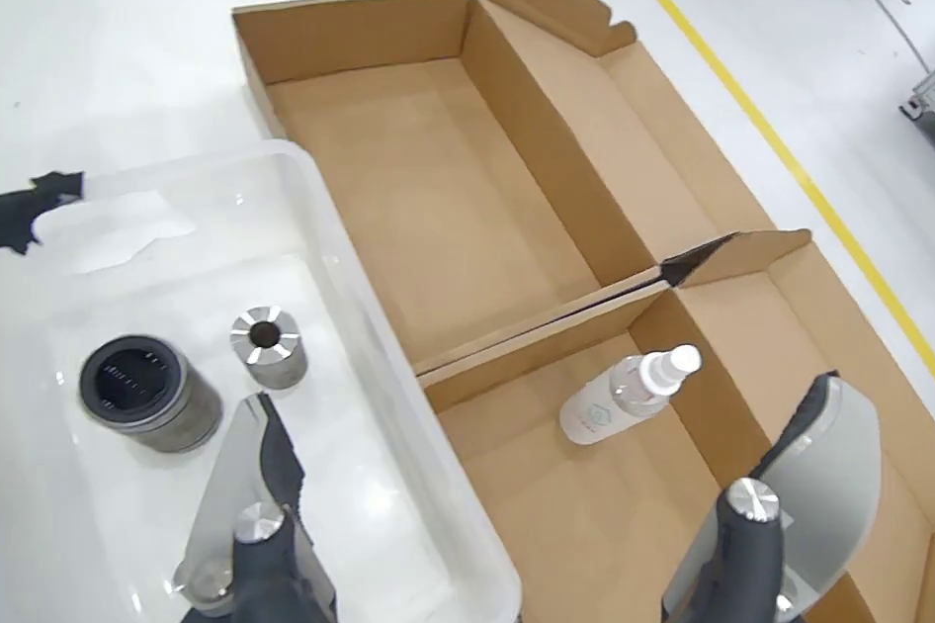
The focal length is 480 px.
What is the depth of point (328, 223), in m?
0.268
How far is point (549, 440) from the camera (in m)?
0.358
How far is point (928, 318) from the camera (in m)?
1.586
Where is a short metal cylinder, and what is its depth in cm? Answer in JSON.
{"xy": [140, 385], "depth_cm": 27.0}
